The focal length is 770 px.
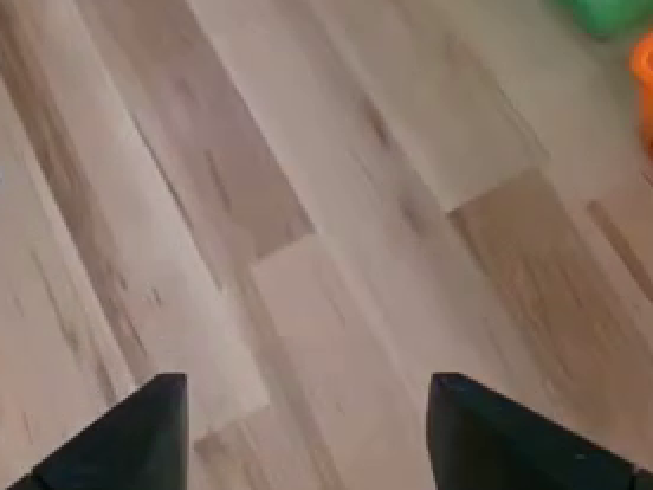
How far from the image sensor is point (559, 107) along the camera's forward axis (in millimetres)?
298

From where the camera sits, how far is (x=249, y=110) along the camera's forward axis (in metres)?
0.311

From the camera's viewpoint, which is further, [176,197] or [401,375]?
[176,197]

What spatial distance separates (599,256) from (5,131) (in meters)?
0.243

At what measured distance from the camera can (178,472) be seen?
0.092 meters

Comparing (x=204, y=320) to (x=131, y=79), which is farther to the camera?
(x=131, y=79)

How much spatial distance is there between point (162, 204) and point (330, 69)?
0.284 ft

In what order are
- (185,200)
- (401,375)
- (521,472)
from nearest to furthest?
(521,472) < (401,375) < (185,200)

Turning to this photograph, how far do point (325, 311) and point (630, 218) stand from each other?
0.113m

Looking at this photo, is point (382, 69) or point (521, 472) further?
point (382, 69)

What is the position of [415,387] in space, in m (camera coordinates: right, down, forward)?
(0.031, 0.050, 0.274)

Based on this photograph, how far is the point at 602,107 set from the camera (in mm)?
296

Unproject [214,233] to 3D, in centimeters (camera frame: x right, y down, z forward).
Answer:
(-4.4, -0.5, 29.7)

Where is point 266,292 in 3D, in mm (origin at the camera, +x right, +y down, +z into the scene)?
(-23, 18, 289)

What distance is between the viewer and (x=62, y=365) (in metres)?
0.288

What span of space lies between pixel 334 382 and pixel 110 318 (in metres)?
0.091

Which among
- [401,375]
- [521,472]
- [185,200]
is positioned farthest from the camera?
[185,200]

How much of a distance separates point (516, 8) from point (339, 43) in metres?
0.070

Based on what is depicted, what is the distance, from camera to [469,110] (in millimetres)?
301

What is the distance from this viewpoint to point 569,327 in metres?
0.274

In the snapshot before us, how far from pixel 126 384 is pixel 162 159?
0.092 metres

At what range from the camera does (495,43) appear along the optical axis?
308 millimetres

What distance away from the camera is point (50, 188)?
1.016 feet
